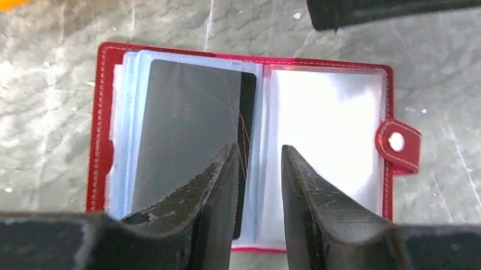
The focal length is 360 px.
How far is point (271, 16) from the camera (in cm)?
20.6
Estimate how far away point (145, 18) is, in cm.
19.2
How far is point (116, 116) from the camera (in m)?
0.176
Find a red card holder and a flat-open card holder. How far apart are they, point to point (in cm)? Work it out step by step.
Red card holder: at (398, 141), depth: about 18.5 cm
Flat-open card holder: at (169, 106), depth: about 17.9 cm
Gap in the image plane: about 11.7 cm
Depth gap = 18.5 - 17.9 = 0.6 cm
Total distance = sqrt(gap in the image plane^2 + depth gap^2) = sqrt(11.7^2 + 0.6^2) = 11.7 cm
